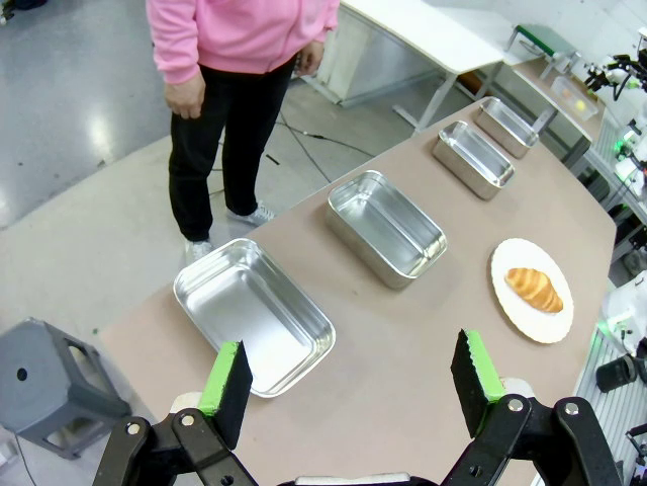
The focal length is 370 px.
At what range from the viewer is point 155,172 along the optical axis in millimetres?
1600

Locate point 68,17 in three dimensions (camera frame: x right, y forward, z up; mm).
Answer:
(-2188, 2130, 1975)

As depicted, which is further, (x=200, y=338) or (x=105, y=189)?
(x=105, y=189)

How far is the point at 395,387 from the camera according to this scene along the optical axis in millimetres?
469

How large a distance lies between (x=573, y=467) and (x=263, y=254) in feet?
1.37

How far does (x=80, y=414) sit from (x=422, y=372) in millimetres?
843

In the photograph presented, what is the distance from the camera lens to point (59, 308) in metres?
1.15

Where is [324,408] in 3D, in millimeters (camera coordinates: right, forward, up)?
(1, 429, -200)

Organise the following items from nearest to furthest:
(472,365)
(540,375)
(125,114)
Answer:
(472,365)
(540,375)
(125,114)

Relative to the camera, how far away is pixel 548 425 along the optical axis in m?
0.08

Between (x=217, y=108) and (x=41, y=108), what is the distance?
5.429 ft

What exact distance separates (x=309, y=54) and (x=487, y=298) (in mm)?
714

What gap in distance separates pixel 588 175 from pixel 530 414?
117.23 inches

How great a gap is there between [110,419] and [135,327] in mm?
722

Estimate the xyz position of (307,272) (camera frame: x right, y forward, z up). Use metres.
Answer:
(-0.023, 0.527, -0.035)

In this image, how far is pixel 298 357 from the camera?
45.5 cm

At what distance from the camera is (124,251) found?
136.0 cm

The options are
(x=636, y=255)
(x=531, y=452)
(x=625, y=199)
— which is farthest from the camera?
(x=636, y=255)

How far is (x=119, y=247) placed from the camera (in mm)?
1363

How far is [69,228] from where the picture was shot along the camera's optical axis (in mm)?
1333

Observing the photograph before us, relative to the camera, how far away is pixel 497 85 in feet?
9.68

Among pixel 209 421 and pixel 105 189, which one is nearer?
pixel 209 421

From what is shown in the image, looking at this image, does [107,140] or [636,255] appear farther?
[636,255]
